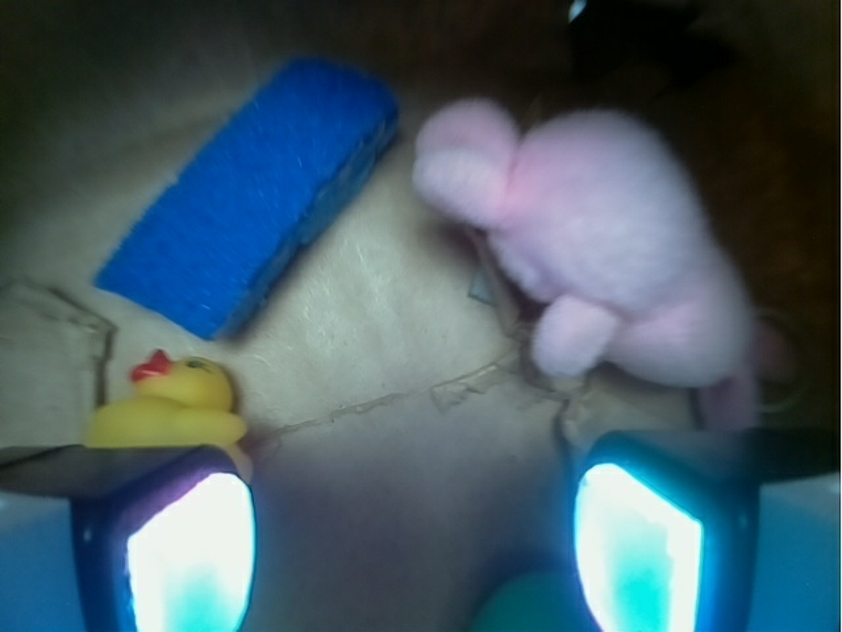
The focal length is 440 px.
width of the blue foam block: 3.1 centimetres
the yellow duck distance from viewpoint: 8.3 centimetres
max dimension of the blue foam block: 6.9 centimetres
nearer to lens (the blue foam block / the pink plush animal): The pink plush animal
